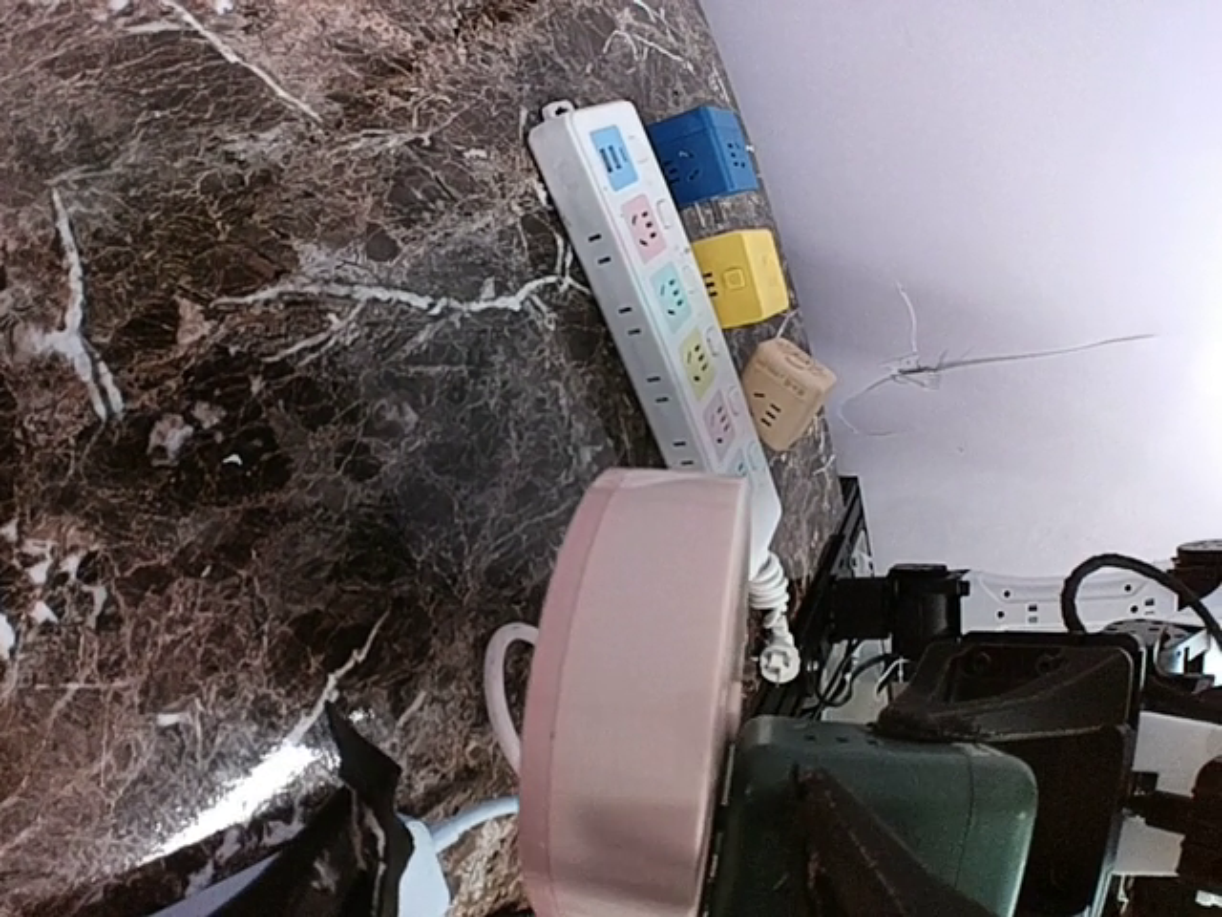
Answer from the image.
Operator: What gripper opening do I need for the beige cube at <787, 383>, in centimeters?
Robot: 5.9 cm or so.
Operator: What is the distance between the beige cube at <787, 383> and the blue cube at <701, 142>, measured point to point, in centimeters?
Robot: The distance is about 16.8 cm.
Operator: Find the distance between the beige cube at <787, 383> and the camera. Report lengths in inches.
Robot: That's 16.9 in.
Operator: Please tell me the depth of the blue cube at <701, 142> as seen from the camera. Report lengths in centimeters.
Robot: Its depth is about 37.2 cm.
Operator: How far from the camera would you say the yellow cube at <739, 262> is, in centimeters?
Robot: Estimated at 38.8 cm.
